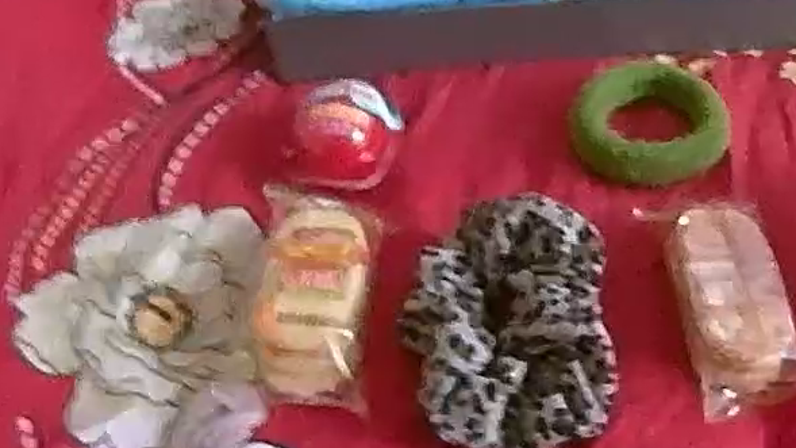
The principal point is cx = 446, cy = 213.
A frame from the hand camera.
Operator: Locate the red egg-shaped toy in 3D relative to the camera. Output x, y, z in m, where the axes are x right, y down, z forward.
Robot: (-0.042, -0.045, 0.360)
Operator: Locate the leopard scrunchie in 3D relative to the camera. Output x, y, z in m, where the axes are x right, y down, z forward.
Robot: (0.027, 0.032, 0.299)
